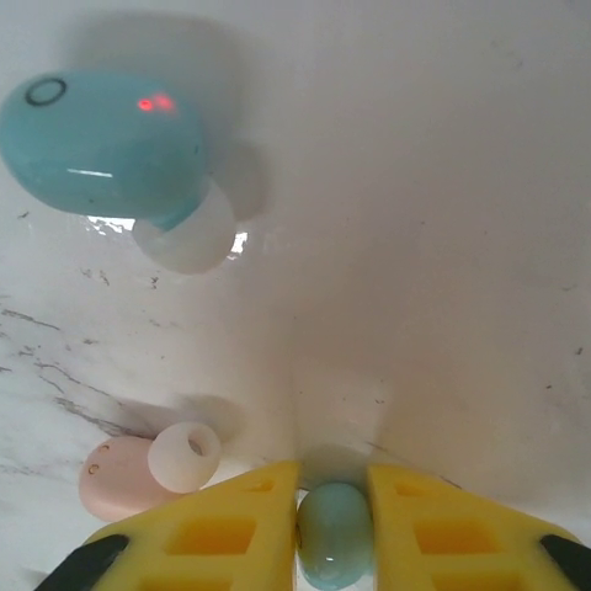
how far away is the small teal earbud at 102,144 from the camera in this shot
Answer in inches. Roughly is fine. 2 inches.
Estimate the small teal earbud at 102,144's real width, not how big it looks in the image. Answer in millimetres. 16 millimetres.
